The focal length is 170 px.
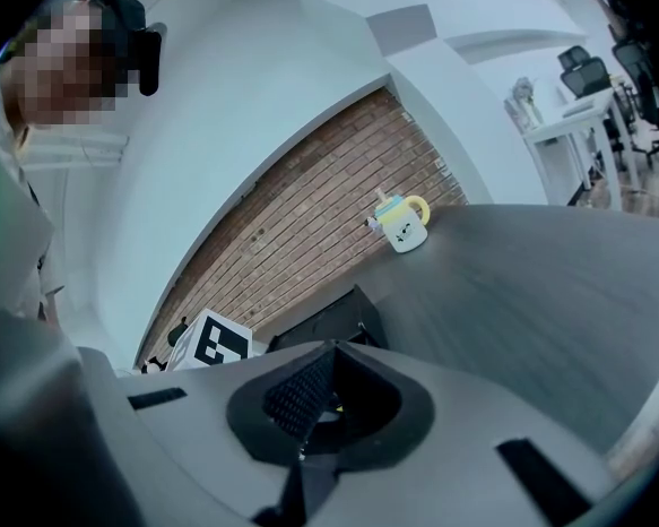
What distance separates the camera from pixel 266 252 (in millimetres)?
971

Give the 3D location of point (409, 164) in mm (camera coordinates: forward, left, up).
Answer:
(741, -405, 501)

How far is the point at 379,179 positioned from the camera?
785 millimetres

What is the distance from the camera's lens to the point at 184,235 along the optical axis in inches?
34.40

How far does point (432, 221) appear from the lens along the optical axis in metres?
0.56

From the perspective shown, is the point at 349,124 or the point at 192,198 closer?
the point at 349,124

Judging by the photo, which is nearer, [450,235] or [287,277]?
[450,235]

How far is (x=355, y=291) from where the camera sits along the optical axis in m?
0.31

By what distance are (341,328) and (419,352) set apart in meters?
0.12

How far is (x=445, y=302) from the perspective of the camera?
0.765 feet

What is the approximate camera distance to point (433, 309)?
0.24 meters

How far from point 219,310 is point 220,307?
0.04 m

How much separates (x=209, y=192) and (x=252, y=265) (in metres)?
0.48

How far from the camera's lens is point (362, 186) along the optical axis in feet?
2.65

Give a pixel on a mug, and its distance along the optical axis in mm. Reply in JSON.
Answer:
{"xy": [401, 223], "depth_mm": 457}

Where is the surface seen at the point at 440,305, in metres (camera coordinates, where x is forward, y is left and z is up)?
(0.237, -0.174, -0.068)

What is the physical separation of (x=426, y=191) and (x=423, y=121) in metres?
0.36

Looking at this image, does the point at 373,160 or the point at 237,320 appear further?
the point at 237,320
